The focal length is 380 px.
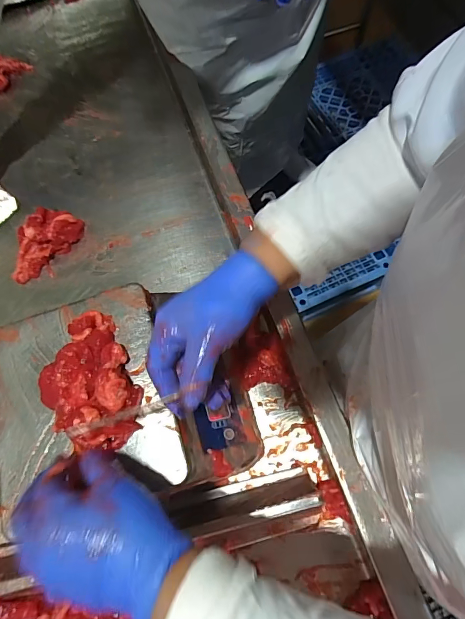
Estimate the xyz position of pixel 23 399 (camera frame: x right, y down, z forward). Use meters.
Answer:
(-0.222, 0.096, 0.406)

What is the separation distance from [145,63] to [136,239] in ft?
1.167

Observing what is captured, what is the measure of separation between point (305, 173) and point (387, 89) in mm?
519

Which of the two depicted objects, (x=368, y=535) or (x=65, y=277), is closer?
(x=368, y=535)

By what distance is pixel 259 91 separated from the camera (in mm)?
746

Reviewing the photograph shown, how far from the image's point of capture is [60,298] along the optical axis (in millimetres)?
585

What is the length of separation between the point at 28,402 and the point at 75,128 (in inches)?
20.52

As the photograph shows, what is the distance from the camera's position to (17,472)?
1.251 feet

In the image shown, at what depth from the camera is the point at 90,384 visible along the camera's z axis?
0.381 meters

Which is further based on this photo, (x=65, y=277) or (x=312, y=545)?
(x=65, y=277)

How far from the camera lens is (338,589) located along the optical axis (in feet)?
1.371

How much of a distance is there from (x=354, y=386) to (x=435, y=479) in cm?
21.7

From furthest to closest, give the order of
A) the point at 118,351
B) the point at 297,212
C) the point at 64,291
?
the point at 64,291
the point at 118,351
the point at 297,212

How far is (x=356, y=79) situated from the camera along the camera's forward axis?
1403 mm

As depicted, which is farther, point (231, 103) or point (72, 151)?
point (231, 103)

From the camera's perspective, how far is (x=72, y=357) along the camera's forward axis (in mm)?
390

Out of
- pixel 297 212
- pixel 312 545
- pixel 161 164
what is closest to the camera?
pixel 297 212

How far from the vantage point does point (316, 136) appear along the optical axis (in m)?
1.305

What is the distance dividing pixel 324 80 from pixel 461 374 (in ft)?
4.814

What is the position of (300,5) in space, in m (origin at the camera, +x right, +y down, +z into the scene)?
(0.117, -0.518, 0.634)

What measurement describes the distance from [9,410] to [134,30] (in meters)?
0.732

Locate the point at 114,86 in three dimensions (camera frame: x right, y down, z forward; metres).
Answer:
(-0.224, -0.424, 0.713)

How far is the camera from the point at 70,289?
1.924ft
